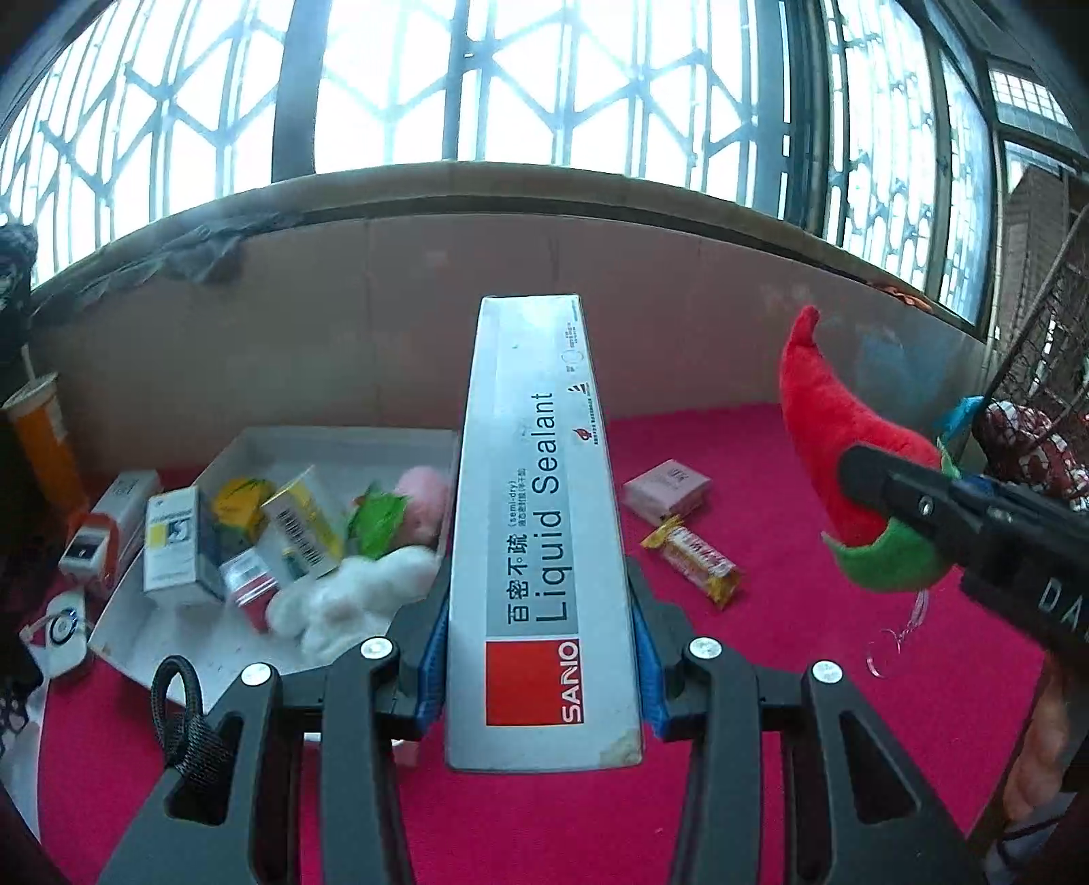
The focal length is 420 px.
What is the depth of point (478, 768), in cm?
7.0
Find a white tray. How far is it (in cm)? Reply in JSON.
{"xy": [266, 446], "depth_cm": 38.0}
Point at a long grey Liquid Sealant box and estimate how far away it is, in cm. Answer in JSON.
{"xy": [542, 689], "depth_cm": 8.1}
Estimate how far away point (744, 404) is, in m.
0.608
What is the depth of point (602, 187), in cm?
42.1
